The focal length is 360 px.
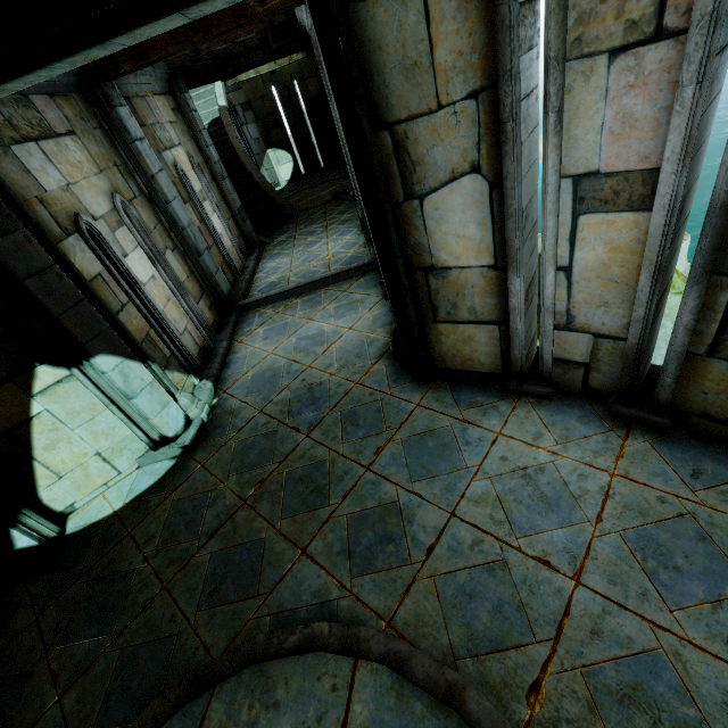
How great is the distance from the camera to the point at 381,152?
286cm

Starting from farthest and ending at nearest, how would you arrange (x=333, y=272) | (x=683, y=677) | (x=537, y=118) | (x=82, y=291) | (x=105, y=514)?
1. (x=333, y=272)
2. (x=105, y=514)
3. (x=82, y=291)
4. (x=537, y=118)
5. (x=683, y=677)

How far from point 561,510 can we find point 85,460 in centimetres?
497

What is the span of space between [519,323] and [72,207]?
498cm

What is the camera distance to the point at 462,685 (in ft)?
7.26

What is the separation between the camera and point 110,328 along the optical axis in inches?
152

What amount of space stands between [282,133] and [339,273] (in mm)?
12424

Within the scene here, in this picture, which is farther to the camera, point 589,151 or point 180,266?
point 180,266

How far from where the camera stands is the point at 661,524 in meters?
2.57

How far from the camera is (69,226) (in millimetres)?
3994

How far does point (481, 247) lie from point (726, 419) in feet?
7.37

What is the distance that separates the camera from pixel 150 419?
433cm

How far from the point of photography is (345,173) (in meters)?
15.1

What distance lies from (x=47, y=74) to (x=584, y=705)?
17.7ft

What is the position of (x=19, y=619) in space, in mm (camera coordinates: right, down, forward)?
(-3272, 2428, 3461)

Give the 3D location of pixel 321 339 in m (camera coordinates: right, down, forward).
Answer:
(-0.67, -0.39, 5.74)

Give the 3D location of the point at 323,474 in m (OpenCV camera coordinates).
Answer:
(-0.41, 1.14, 3.73)

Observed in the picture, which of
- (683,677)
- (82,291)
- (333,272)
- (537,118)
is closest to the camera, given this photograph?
(683,677)

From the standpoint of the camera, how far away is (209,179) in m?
8.62

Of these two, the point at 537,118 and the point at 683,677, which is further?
the point at 537,118

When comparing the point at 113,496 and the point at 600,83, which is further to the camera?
the point at 113,496

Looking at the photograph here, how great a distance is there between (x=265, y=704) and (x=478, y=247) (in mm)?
3691

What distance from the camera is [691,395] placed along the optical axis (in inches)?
111
